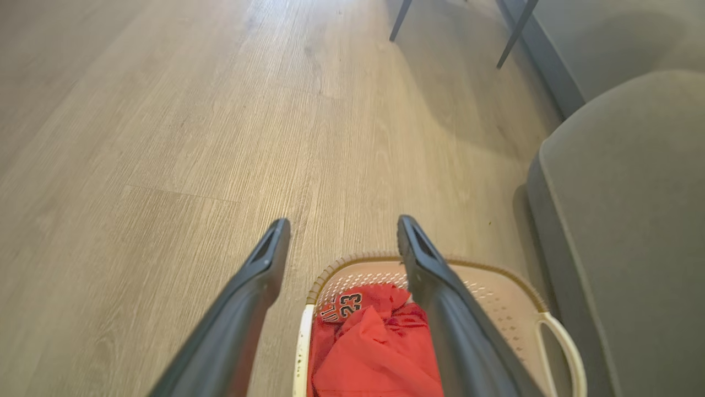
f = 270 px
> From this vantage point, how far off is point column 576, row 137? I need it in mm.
The camera is 451 millimeters from point column 576, row 137.
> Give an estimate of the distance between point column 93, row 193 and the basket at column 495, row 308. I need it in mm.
Estimated: 632 millimeters.
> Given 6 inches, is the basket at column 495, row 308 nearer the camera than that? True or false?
False.
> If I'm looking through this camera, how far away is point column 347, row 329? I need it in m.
Its depth is about 0.338 meters.
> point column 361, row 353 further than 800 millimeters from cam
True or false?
False.
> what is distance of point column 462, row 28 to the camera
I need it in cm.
98.2 centimeters.
